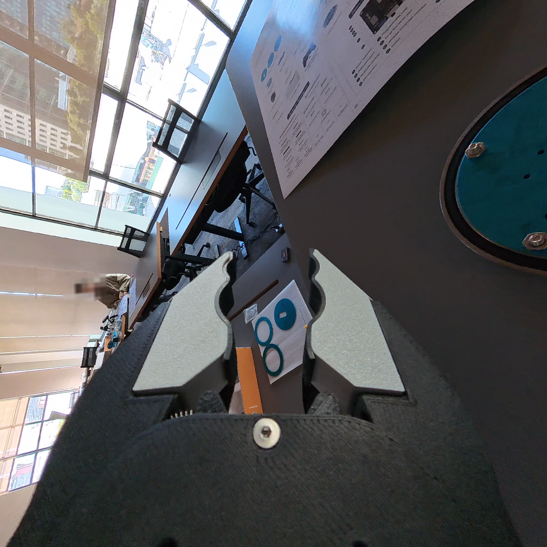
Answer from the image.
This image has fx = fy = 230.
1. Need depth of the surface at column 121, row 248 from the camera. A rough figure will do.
2.8 metres
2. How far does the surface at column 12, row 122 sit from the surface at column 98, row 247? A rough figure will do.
2.0 metres
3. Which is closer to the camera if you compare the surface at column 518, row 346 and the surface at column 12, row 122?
the surface at column 518, row 346
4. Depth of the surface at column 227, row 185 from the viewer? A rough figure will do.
1.6 metres
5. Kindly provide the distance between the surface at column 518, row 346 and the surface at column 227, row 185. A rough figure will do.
1.7 metres
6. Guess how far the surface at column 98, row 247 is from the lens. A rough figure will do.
4.2 metres
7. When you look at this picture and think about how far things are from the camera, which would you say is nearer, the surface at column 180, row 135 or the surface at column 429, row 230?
the surface at column 429, row 230
